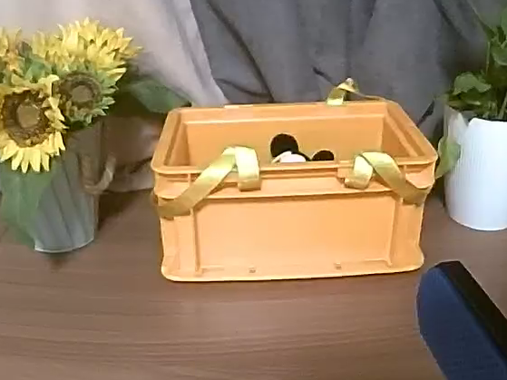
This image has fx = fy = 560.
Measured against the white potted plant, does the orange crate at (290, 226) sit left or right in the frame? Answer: Left
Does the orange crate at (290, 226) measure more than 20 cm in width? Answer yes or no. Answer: Yes
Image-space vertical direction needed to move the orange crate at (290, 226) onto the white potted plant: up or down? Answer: Up
